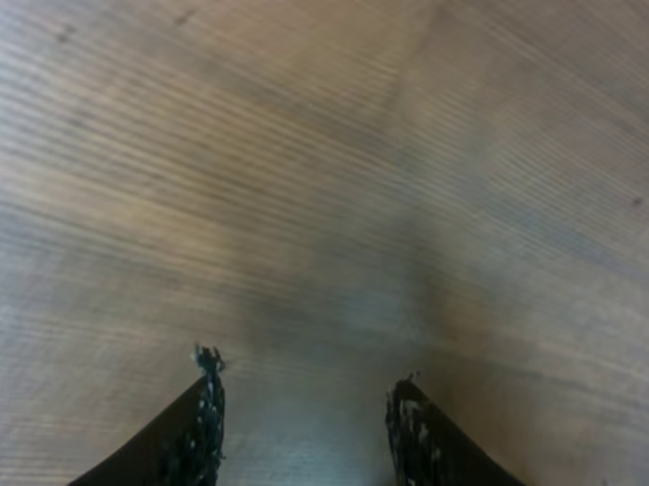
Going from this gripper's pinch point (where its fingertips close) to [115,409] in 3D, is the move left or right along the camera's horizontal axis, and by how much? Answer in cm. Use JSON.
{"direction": "left", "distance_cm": 5.6}

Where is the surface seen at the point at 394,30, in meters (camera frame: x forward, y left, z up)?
(0.128, -0.020, 0.062)

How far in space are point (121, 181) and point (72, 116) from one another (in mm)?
18

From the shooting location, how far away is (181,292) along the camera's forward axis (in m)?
0.121

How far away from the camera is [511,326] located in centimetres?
17.6

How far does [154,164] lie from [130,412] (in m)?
0.071

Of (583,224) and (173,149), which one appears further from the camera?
(583,224)

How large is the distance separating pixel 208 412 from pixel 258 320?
5.3 cm

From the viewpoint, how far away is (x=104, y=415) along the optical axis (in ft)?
0.396

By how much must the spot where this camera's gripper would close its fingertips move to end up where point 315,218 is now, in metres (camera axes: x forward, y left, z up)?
(0.037, -0.001, 0.042)

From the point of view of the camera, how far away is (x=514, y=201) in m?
0.161

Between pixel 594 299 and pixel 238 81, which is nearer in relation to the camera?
pixel 238 81

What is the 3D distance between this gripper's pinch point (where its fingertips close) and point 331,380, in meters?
0.054

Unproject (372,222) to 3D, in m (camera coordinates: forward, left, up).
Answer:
(0.140, -0.015, 0.007)

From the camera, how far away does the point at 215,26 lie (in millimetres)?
109

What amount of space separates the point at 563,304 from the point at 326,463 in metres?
0.116

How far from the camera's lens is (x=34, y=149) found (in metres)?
0.100

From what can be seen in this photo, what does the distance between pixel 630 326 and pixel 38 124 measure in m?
0.244

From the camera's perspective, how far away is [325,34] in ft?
0.395

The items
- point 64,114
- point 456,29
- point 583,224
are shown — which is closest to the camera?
point 64,114

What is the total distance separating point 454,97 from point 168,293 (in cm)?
10.6

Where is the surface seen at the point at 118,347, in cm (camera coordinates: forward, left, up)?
(11.8, 5.6, -2.9)

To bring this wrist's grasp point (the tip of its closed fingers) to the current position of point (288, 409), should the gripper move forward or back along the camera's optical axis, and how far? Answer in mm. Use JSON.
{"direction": "forward", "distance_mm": 49}

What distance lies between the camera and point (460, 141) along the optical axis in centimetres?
14.6

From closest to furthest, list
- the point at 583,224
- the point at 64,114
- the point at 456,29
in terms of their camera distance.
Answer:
the point at 64,114, the point at 456,29, the point at 583,224

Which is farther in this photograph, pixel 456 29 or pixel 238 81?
pixel 456 29

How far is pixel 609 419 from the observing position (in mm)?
218
